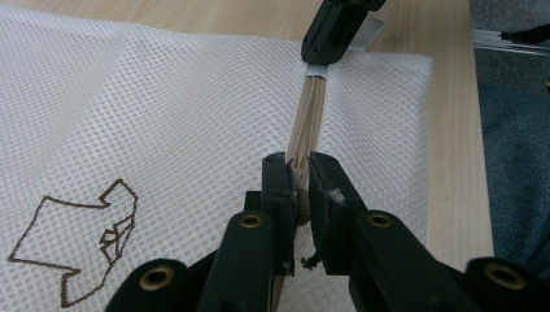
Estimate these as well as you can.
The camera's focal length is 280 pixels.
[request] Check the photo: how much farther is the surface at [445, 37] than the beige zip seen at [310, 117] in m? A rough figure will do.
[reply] Around 0.03 m
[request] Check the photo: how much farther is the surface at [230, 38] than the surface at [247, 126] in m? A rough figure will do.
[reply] Around 0.03 m
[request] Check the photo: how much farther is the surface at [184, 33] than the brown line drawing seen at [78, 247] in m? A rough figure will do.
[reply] Around 0.08 m
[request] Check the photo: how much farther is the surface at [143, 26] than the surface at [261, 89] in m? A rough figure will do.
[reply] Around 0.03 m
